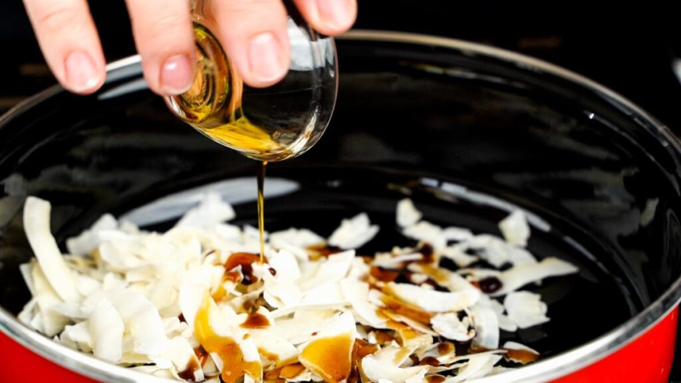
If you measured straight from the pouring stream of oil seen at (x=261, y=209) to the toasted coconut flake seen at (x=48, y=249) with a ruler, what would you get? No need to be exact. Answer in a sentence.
Measured in 3D, the distance from the pouring stream of oil seen at (x=261, y=209) to the toasted coconut flake seen at (x=48, y=249) is 6 cm.

